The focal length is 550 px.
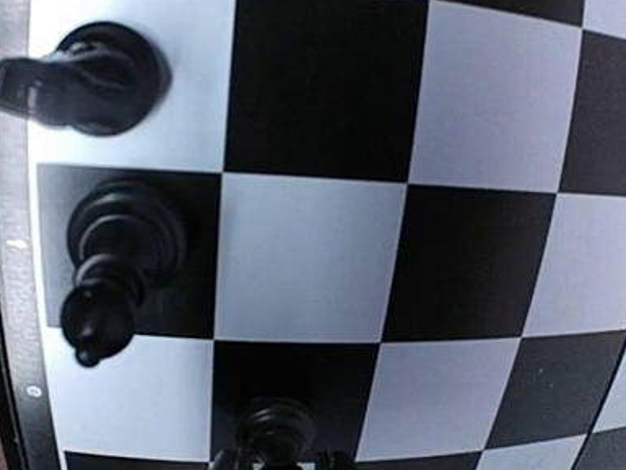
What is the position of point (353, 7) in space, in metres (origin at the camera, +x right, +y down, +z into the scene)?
(0.007, -0.036, 0.082)

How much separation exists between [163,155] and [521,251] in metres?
0.07

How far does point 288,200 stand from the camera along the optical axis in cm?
9.1

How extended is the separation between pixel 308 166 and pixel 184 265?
27 mm

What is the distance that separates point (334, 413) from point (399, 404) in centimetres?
1.4

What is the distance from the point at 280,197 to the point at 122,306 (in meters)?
0.04

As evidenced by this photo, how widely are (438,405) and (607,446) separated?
0.06 metres

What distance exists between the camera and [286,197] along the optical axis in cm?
9.1

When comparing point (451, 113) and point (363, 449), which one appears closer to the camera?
point (451, 113)

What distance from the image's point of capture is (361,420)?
0.11 meters

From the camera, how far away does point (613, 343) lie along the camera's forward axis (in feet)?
0.38

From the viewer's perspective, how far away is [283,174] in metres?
0.09

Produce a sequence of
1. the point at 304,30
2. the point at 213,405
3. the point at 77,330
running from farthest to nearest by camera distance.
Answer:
the point at 213,405 > the point at 304,30 > the point at 77,330

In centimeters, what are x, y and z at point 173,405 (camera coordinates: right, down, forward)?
(-2.7, 3.4, 10.3)

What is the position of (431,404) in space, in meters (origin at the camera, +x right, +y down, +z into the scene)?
(0.025, 0.036, 0.112)

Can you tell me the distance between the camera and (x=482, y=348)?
0.11m

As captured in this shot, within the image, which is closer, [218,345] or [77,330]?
[77,330]

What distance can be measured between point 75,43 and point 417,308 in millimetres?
75

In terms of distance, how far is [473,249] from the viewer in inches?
3.96

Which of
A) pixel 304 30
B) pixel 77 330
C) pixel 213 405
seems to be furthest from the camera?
pixel 213 405

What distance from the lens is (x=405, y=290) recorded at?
10.1cm

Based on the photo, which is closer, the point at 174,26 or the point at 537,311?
the point at 174,26

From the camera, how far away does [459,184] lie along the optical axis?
9.5 centimetres
